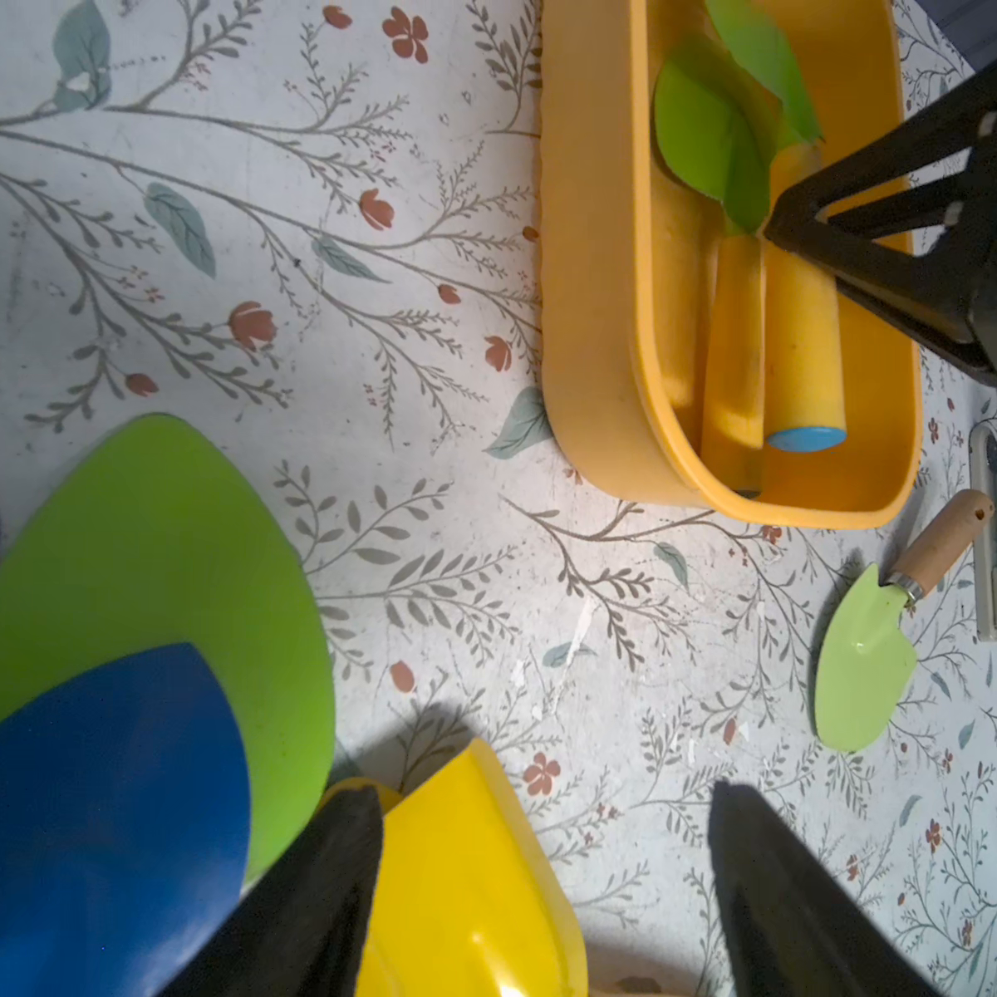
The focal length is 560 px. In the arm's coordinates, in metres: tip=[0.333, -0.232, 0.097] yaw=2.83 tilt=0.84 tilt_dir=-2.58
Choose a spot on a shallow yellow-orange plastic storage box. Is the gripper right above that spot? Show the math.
Shallow yellow-orange plastic storage box: pixel (630, 230)
Spot straight below the gripper: (371, 719)
Gap right in the picture ≈ 0.043 m
Gap up in the picture ≈ 0.124 m
Picture right, in the arm's axes = (cos(yaw), sin(yaw)) = (cos(2.83), sin(2.83)) = (-0.952, 0.307)
Picture up, in the arm's axes = (-sin(yaw), cos(yaw)) = (-0.307, -0.952)
Move = gap right × picture right + gap up × picture up = 0.043 × (-0.952, 0.307) + 0.124 × (-0.307, -0.952) = (-0.079, -0.105) m
New position = tip + move = (0.333, -0.232) + (-0.079, -0.105) = (0.254, -0.337) m
Distance to move = √((-0.079)² + (-0.105)²) = 0.131 m
Lined up (within 0.02 m)? 0.131 ≥ 0.02, so no
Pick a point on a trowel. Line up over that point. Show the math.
Trowel: pixel (867, 655)
Spot straight below the gripper: (371, 719)
Gap right in the picture ≈ 0.269 m
Gap up in the picture ≈ -0.001 m
Picture right, in the arm's axes = (cos(yaw), sin(yaw)) = (cos(2.83), sin(2.83)) = (-0.952, 0.307)
Picture up, in the arm's axes = (-sin(yaw), cos(yaw)) = (-0.307, -0.952)
Move = gap right × picture right + gap up × picture up = 0.269 × (-0.952, 0.307) + (-0.001) × (-0.307, -0.952) = (-0.256, 0.084) m
New position = tip + move = (0.333, -0.232) + (-0.256, 0.084) = (0.077, -0.148) m
Distance to move = √((-0.256)² + 0.084²) = 0.269 m
Lined up already (within 0.02 m)? 0.269 ≥ 0.02, so no
